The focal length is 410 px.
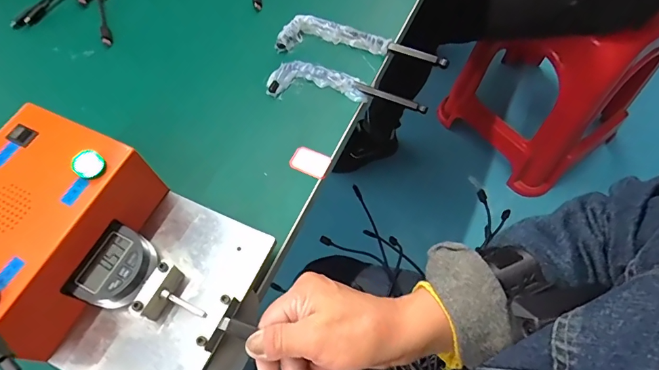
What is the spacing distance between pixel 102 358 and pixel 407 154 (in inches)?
42.13

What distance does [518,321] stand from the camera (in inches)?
10.00

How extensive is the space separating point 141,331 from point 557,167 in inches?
44.56

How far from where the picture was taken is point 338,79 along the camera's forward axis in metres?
0.419

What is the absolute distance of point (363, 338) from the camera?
0.259 meters

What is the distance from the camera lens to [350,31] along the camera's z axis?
445mm

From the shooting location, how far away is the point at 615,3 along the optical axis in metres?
0.695

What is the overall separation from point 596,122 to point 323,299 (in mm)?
1325

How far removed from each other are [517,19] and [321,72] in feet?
2.101

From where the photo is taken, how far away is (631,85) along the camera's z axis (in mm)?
1052

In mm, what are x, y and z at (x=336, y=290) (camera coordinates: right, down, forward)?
(5, 71, 278)

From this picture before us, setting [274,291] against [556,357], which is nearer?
[556,357]

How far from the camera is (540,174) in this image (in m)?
1.138

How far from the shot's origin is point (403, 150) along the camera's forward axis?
1.258 m

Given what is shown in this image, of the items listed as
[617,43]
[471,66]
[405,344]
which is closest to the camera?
[405,344]

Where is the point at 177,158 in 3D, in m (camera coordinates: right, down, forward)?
(-0.155, -0.027, 0.419)

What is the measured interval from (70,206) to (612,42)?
3.020 feet

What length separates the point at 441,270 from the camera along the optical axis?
0.296m

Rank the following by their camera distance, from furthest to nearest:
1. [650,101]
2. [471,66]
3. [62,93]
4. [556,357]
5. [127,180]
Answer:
[650,101]
[471,66]
[62,93]
[127,180]
[556,357]

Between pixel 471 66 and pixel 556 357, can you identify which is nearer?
pixel 556 357

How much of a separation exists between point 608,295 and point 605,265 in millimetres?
93

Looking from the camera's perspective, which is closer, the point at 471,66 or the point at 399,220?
the point at 471,66

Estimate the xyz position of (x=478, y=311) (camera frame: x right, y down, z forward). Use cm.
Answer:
(9.7, 8.3, 26.9)
